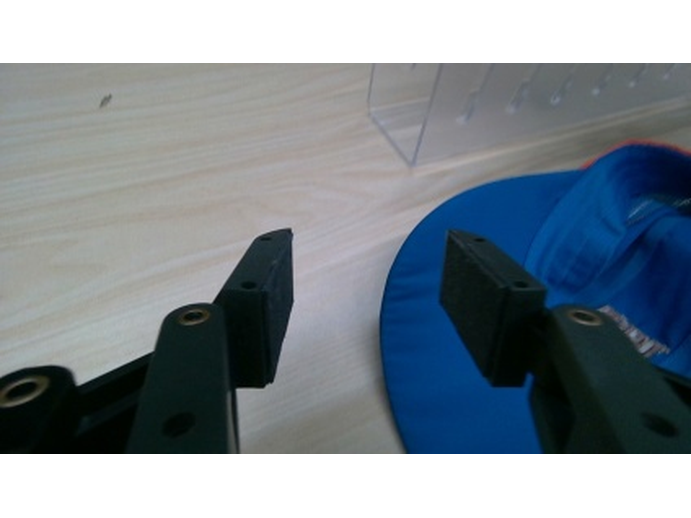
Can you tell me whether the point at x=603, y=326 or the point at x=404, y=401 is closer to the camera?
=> The point at x=603, y=326
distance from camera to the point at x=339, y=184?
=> About 215 millimetres
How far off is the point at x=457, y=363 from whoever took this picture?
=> About 147 millimetres
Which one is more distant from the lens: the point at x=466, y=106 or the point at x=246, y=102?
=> The point at x=246, y=102
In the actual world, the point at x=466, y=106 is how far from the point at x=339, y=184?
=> About 86 millimetres
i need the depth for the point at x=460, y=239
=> About 99 millimetres
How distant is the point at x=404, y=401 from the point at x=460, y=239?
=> About 74 millimetres
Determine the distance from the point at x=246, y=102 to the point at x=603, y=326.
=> About 257 millimetres
